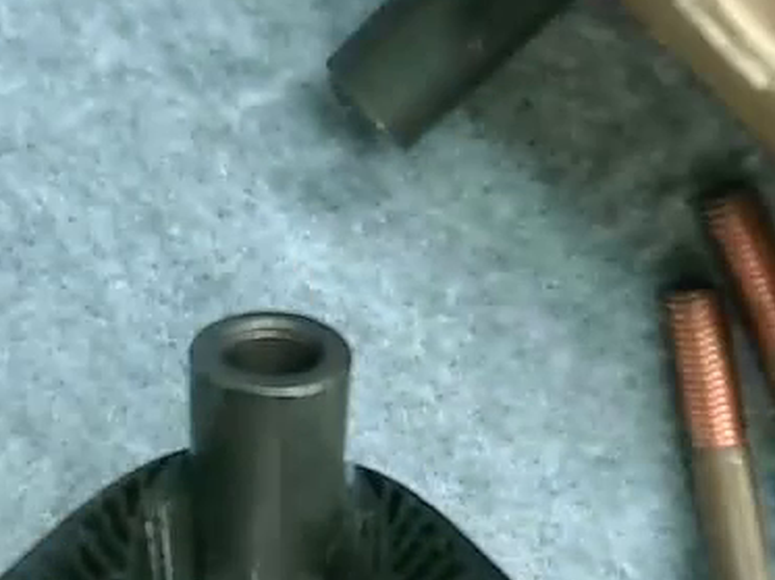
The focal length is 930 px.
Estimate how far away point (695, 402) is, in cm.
15.2
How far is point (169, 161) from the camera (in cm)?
14.7
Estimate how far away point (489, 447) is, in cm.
16.2
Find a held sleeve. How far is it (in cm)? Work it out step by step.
Pixel: (269, 454)
Endpoints: (150, 483), (348, 463)
Size in the image = √((348 - 150)² + (483 - 463)²) = 199 px
Real size ≈ 2.4 cm
Distance = focal length · real size / size in the image = 930 · 2.4 / 199 = 11.2 cm
